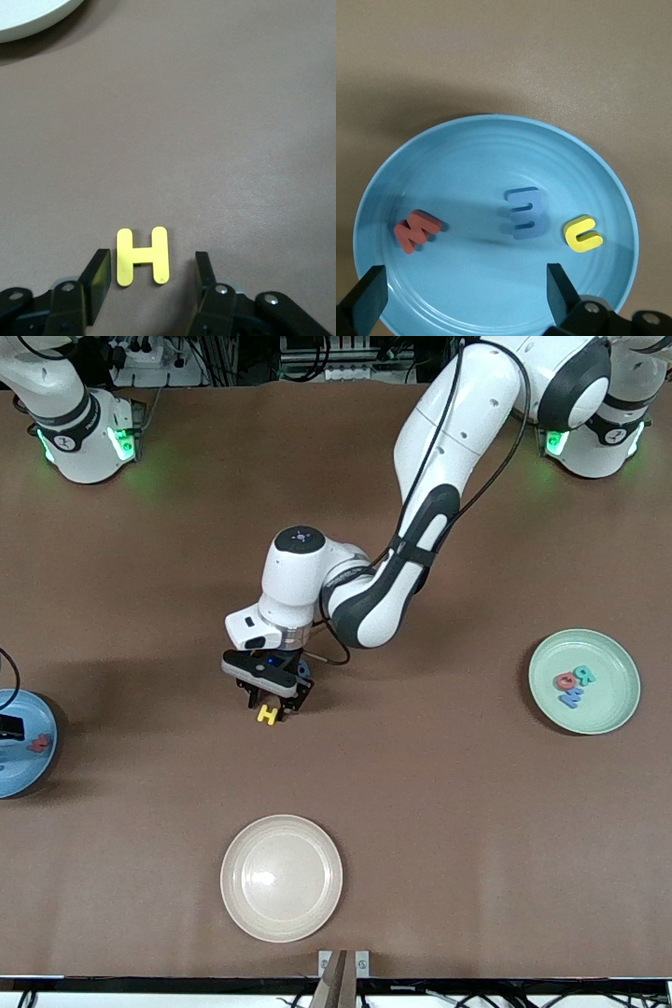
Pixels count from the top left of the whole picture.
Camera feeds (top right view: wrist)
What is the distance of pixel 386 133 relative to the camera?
0.627 ft

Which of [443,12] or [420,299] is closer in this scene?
[443,12]

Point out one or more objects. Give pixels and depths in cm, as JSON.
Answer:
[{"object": "blue plate", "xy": [470, 150], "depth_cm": 18.9}]

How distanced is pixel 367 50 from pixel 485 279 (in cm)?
19.0

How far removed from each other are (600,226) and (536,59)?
0.419 ft

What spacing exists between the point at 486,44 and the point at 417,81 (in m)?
0.053

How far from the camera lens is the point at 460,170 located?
19.5cm

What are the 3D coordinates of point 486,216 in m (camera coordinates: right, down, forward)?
(-0.013, 0.036, 0.203)

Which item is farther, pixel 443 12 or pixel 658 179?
pixel 658 179

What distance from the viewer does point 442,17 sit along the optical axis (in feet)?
0.578

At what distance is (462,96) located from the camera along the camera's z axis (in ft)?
0.615

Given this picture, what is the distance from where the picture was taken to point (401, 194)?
19.2cm

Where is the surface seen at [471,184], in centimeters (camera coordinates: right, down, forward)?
(-2.4, 1.2, 19.7)

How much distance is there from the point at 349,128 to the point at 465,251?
126 millimetres

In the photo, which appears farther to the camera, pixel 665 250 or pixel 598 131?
pixel 665 250

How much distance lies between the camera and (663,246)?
0.216 metres

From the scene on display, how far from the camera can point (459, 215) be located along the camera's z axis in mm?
202

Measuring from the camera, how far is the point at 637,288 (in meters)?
0.223
